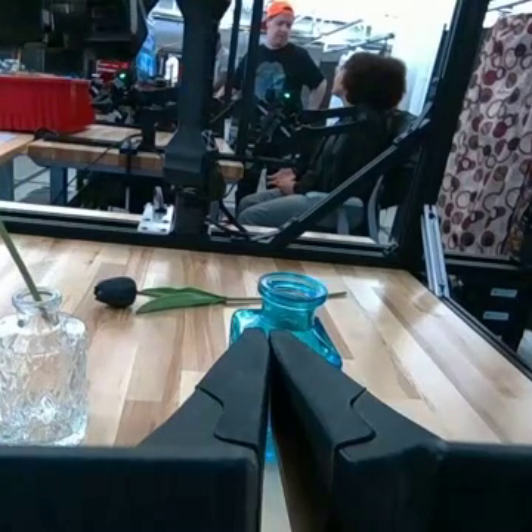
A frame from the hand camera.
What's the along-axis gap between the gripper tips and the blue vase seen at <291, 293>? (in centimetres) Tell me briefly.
Roughly 18.4 cm.
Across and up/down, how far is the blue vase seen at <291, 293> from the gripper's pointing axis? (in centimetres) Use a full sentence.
It's 3.0 cm right and 6.2 cm down in the gripper's frame.
